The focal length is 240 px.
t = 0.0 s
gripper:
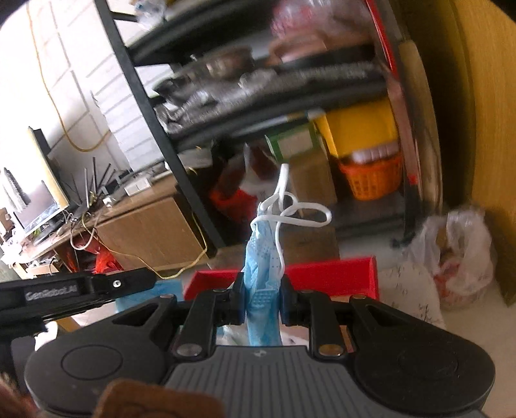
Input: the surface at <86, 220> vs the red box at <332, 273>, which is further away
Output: Of the surface at <86, 220> and the red box at <332, 273>, the one farther from the camera is the surface at <86, 220>.
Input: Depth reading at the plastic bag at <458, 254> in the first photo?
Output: The distance between the lens and the plastic bag at <458, 254> in the first photo is 16.3 inches.
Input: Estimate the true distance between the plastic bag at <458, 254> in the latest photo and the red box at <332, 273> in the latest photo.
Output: Measured point to point, the plastic bag at <458, 254> in the latest photo and the red box at <332, 273> in the latest photo are 14.8 inches apart.
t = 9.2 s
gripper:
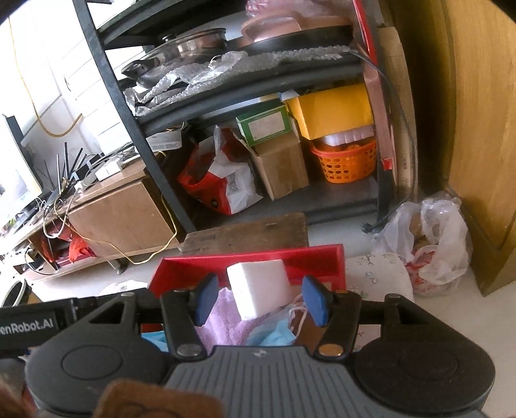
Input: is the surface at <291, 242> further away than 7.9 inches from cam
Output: Yes
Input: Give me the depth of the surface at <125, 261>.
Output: The surface at <125, 261> appears at a camera distance of 36.6 inches.
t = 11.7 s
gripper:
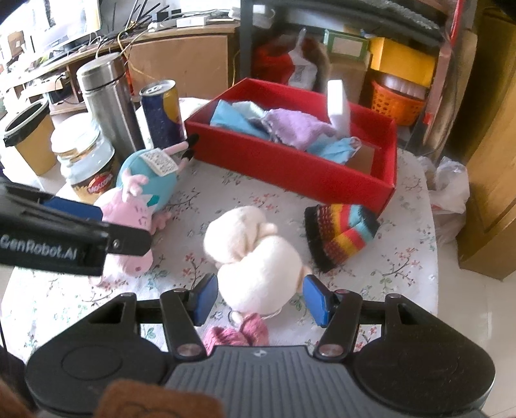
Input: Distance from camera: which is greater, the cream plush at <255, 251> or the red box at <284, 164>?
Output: Comparing how far the cream plush at <255, 251> and the red box at <284, 164> are from the camera, the farther is the red box.
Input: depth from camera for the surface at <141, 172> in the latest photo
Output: The image puts the surface at <141, 172> in the latest photo at a depth of 9.3 inches.
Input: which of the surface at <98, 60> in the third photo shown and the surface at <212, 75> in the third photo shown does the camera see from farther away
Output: Out of the surface at <98, 60> in the third photo shown and the surface at <212, 75> in the third photo shown, the one further from the camera is the surface at <212, 75> in the third photo shown.
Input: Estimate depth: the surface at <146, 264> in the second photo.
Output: The surface at <146, 264> in the second photo lies at roughly 35.3 inches from the camera.
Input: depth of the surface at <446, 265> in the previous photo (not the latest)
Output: Judging by eye, the surface at <446, 265> in the previous photo (not the latest) is 12.7 inches from the camera.
